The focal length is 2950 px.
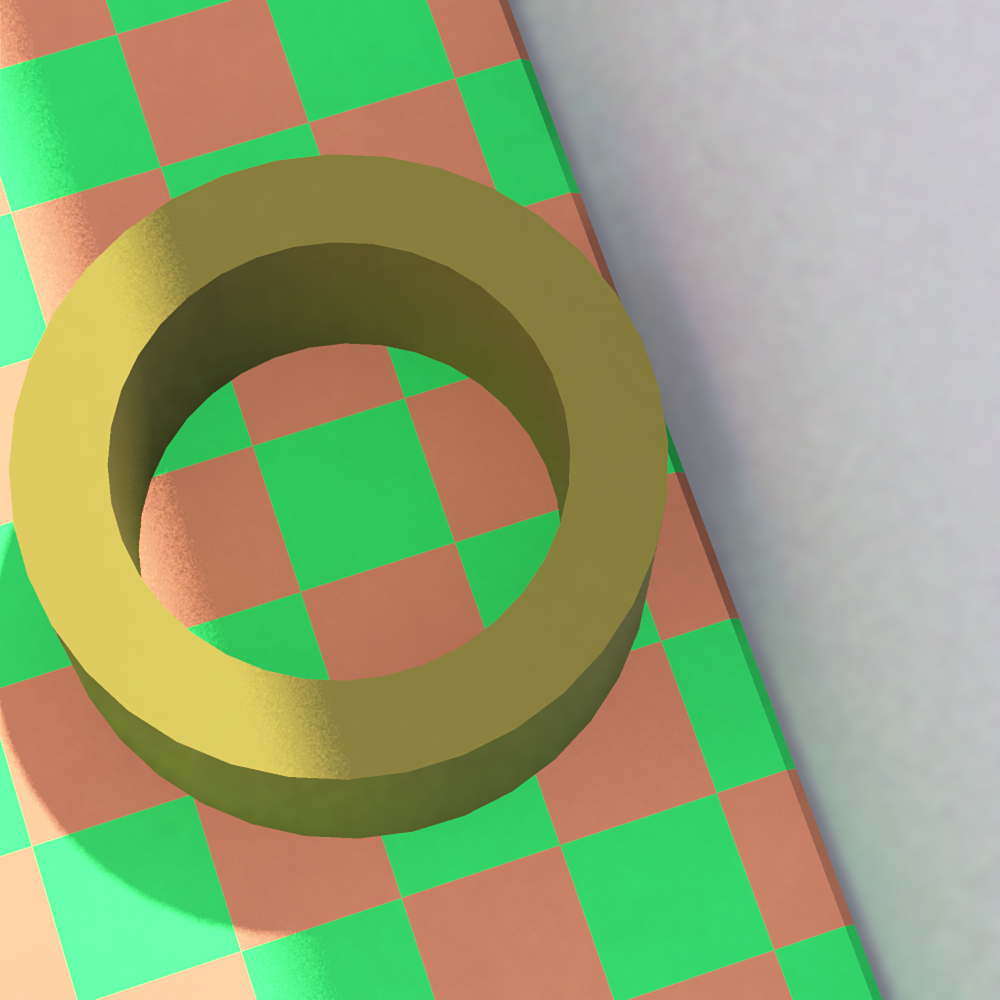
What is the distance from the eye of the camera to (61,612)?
1.560 feet

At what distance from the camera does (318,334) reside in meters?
0.535

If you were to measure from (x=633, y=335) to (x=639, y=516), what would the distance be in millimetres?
32

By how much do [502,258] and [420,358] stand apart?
0.050 m

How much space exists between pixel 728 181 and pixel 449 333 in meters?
0.101

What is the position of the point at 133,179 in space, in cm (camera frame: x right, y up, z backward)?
(-6.9, 6.0, -55.1)

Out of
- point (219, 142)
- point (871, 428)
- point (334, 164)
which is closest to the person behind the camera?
point (871, 428)

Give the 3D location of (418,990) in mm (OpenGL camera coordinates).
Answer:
(-14, -84, -505)

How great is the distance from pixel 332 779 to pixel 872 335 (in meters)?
0.133

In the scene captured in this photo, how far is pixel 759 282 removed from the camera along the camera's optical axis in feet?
1.425

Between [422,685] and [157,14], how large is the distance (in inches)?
6.31

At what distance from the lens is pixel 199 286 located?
493mm

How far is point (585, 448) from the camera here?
19.08 inches

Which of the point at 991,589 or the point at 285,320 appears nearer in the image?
the point at 991,589

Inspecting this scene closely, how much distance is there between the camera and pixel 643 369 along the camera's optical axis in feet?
1.605

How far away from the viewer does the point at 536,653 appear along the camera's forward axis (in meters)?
0.474

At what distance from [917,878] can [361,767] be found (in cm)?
8.9

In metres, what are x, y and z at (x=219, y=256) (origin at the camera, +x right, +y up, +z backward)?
(-0.047, 0.041, -0.495)

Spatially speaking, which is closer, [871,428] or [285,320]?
[871,428]

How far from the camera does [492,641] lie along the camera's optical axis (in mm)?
475

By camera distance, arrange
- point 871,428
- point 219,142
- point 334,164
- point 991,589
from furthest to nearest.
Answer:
point 219,142, point 334,164, point 871,428, point 991,589

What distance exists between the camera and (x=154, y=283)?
0.493m

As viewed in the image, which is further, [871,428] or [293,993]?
[293,993]
